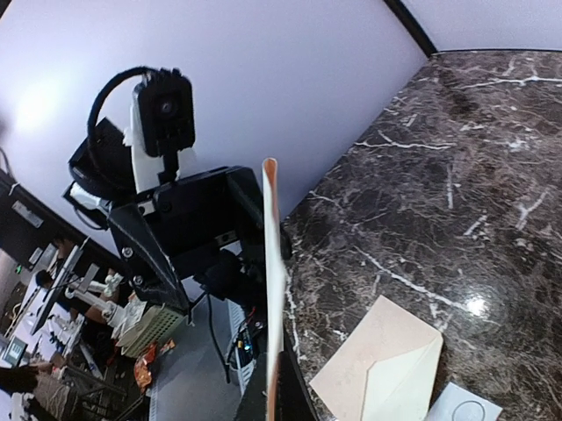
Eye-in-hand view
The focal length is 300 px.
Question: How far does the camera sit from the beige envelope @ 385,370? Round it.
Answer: 0.30 m

